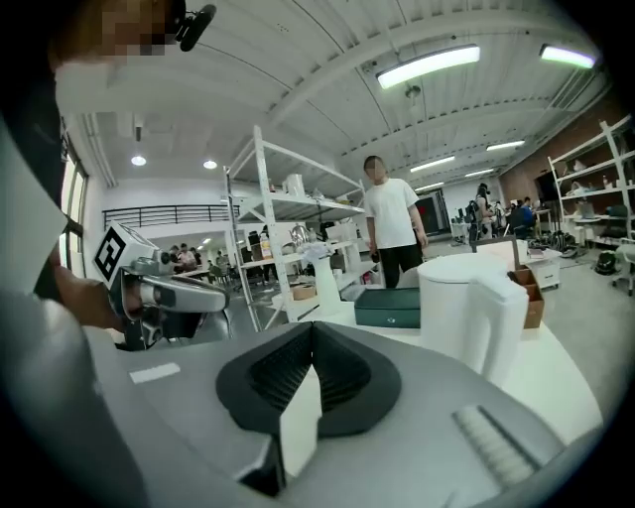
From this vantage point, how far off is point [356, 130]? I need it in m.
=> 2.22 m
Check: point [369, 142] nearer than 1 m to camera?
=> nope
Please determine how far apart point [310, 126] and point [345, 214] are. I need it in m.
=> 1.53 m
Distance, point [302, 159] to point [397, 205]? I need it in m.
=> 1.00 m
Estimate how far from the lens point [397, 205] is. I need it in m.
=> 1.33 m
